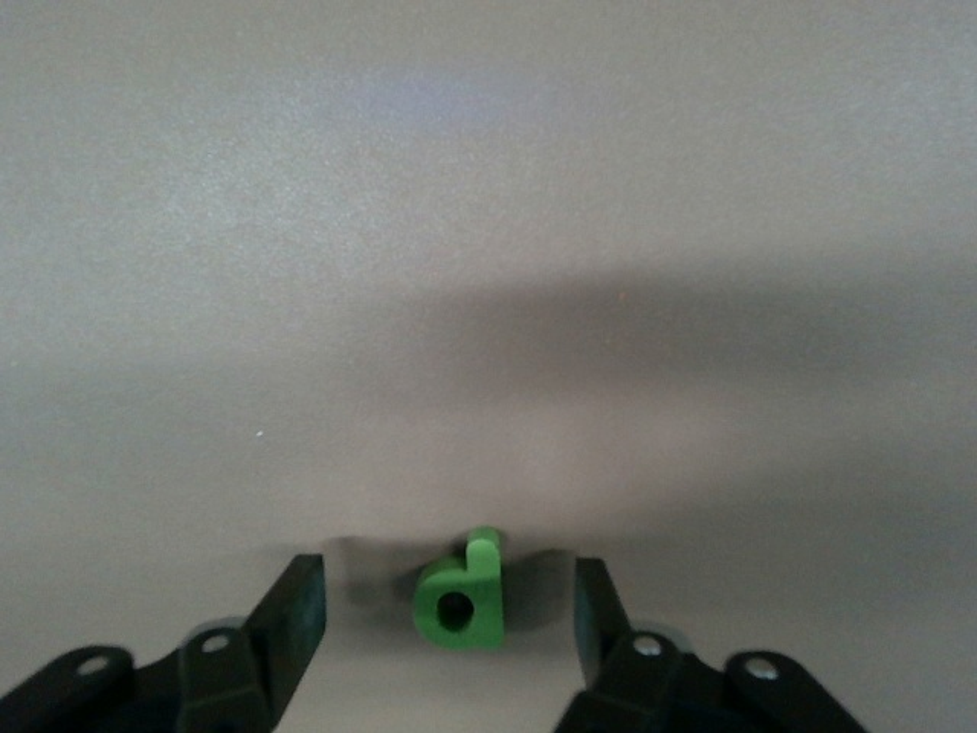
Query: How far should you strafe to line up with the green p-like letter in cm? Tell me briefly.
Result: Probably 0.2 cm to the right.
